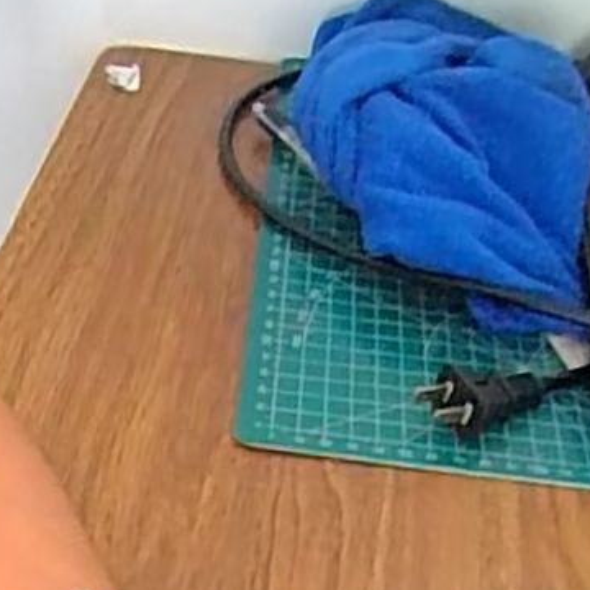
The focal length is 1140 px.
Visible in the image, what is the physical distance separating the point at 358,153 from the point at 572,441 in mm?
161

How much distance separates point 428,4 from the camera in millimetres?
606

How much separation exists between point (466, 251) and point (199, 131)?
0.167 m

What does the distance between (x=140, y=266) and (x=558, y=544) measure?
0.210 metres

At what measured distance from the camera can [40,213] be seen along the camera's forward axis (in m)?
0.511

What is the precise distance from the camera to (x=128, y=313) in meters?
0.465

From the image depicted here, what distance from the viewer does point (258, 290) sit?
487 millimetres

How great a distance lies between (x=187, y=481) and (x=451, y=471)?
0.099 metres

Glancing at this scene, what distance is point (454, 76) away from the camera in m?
0.508

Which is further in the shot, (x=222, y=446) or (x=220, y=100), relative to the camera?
(x=220, y=100)

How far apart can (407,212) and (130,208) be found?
12.8cm

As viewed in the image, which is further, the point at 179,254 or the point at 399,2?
the point at 399,2

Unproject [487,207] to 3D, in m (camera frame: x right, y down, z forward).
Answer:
(0.081, -0.037, 0.489)

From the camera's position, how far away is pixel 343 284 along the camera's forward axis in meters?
0.487

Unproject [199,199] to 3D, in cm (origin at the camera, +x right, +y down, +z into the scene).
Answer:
(-4.4, -4.4, 52.9)

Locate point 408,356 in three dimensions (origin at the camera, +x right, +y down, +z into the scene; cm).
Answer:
(4.7, 2.5, 46.7)

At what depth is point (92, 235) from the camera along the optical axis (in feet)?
1.658

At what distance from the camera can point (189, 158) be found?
55.3 centimetres

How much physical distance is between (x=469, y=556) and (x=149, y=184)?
0.791ft

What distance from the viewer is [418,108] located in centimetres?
50.7

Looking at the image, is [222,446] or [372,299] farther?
[372,299]

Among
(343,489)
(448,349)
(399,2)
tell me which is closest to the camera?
(343,489)

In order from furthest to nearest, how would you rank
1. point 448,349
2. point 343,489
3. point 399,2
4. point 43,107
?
point 43,107 > point 399,2 > point 448,349 > point 343,489
